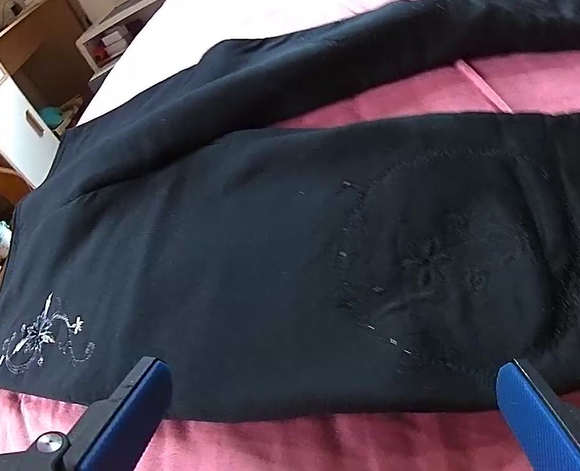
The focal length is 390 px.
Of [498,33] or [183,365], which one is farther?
[498,33]

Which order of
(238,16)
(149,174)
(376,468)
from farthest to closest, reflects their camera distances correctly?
(238,16) → (149,174) → (376,468)

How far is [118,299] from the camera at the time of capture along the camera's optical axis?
0.860 ft

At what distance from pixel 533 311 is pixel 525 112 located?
0.161 m

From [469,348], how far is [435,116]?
0.524ft

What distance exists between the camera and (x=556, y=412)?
72 mm

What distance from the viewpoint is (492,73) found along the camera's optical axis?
0.273 m

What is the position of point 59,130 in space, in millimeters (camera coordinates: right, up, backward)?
(-1095, 490, -1562)

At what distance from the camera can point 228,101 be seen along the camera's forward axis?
0.311 m

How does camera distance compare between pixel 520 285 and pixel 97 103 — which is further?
pixel 97 103

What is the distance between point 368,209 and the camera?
22.9 centimetres

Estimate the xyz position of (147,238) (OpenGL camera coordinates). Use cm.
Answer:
(-10.9, -0.2, -28.5)

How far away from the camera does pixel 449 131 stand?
23.5 centimetres

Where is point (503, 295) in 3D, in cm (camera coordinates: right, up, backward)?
(10.4, -2.9, -16.9)

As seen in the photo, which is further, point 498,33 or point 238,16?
point 238,16

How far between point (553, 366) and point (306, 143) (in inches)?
8.34

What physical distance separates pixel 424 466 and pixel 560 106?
263mm

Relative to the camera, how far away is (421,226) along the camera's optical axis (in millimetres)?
209

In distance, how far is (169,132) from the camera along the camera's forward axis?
1.050 ft

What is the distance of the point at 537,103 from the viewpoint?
0.239m

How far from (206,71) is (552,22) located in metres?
0.352

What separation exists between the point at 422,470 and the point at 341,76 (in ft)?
0.930

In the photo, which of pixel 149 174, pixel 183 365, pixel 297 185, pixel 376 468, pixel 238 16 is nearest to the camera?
pixel 376 468
